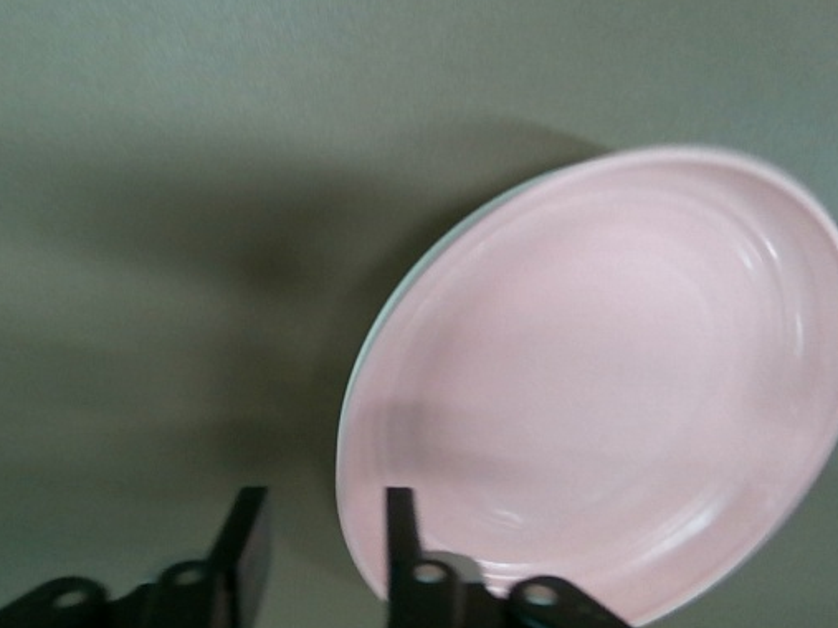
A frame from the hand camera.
Is there a pink plate in this image? Answer yes or no. yes
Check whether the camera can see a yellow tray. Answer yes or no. no
